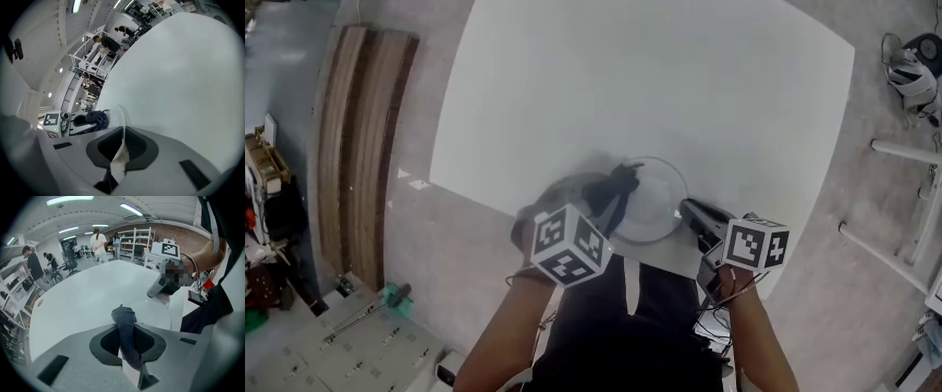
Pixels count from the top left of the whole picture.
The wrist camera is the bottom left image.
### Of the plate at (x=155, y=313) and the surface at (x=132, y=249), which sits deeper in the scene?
The surface at (x=132, y=249) sits farther back.

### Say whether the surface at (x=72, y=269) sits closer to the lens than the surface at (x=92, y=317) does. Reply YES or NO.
NO

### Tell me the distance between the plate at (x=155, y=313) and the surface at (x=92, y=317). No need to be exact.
Straight line: 191 mm.

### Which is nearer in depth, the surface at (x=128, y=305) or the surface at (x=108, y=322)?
The surface at (x=108, y=322) is the nearer one.

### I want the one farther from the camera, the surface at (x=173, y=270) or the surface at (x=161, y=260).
The surface at (x=161, y=260), by depth.

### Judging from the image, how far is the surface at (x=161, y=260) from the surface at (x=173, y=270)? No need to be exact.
I get 59 mm.

